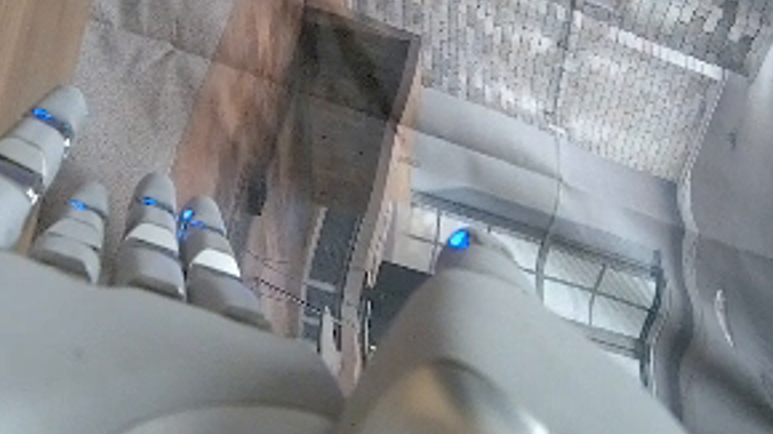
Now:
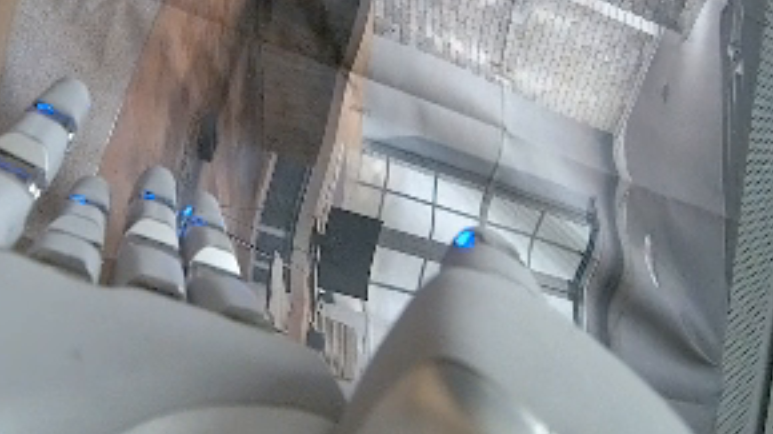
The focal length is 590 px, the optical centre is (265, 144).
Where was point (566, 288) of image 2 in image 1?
[632, 347]
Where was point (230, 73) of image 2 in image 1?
[279, 128]
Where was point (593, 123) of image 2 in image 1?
[655, 172]
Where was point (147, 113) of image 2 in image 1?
[199, 169]
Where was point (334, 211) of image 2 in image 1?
[384, 264]
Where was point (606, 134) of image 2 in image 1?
[670, 184]
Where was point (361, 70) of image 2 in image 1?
[409, 122]
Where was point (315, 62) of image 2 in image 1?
[363, 115]
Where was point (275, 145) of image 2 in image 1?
[324, 198]
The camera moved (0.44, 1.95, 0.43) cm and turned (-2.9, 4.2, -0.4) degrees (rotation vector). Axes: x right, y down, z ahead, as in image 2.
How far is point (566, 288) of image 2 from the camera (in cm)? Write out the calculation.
Same point in image 1: (632, 347)
Lens distortion: small, but non-square pixels can throw off triangulation
Depth by eye ≈ 64.0 cm
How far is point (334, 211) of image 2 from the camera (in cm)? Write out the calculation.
Same point in image 1: (384, 264)
Lens distortion: small, but non-square pixels can throw off triangulation
Depth by eye ≈ 57.7 cm
